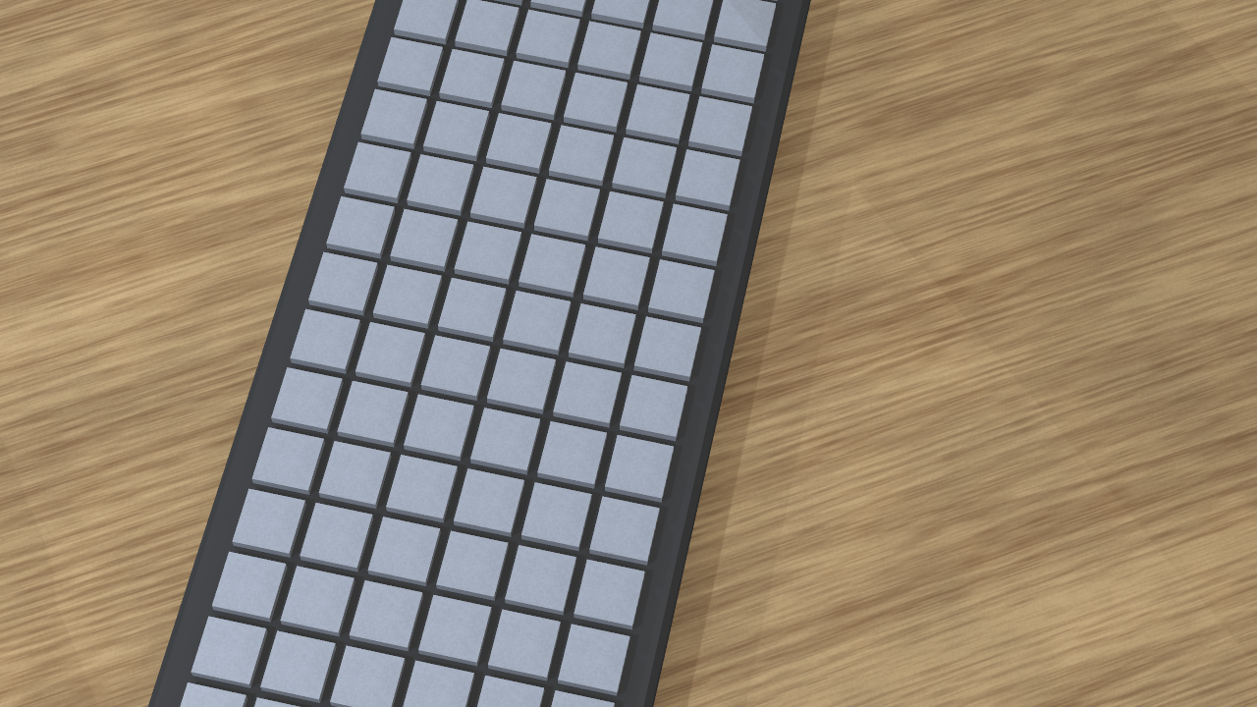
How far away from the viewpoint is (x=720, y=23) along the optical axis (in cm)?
73.2

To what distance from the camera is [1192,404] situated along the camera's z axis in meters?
0.696

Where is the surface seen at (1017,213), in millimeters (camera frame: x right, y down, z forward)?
(117, -42, 723)

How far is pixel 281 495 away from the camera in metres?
0.664

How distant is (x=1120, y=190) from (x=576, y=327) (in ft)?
0.569

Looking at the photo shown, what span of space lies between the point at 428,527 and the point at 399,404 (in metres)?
0.038

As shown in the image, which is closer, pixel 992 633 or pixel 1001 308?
pixel 992 633

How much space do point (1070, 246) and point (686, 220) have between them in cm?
11.6

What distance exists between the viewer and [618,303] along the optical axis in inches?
27.18

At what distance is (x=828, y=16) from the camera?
2.476 ft

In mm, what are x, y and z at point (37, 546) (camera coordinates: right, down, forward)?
(-164, 54, 671)

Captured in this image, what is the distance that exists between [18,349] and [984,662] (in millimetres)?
290

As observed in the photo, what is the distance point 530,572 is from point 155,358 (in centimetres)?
13.3

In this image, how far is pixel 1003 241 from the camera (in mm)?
719

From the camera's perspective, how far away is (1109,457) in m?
0.688

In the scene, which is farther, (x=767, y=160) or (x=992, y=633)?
(x=767, y=160)

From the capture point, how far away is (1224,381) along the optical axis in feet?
2.294

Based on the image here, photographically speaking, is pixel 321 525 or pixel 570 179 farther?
pixel 570 179

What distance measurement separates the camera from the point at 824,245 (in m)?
0.718

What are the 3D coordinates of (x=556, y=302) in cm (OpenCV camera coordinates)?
(-2.1, -1.4, 68.8)

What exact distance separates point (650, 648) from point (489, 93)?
7.07 inches
